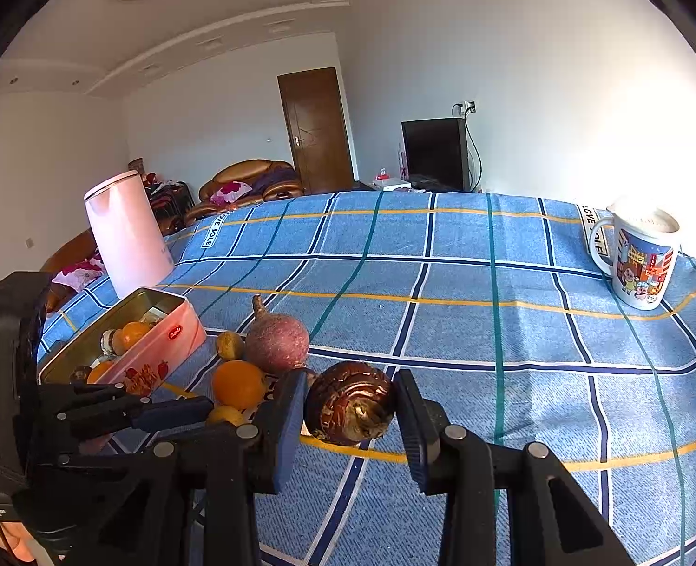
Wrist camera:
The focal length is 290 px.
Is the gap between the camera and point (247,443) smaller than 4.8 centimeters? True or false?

false

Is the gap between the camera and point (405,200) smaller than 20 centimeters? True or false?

false

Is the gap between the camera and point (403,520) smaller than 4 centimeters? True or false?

false

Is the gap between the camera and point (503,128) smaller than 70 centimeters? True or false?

false

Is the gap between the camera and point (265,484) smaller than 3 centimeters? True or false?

false

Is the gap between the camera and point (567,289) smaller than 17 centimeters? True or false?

false

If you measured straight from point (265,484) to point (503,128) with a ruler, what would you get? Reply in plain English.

The segment joining point (265,484) and point (503,128) has a length of 160.3 centimeters.

